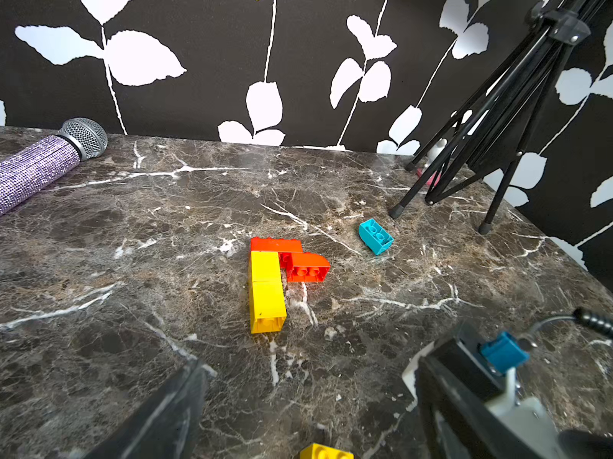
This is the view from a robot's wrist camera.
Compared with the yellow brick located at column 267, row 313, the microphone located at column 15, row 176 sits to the left in the photo.
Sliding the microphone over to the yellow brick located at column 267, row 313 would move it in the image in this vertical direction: down.
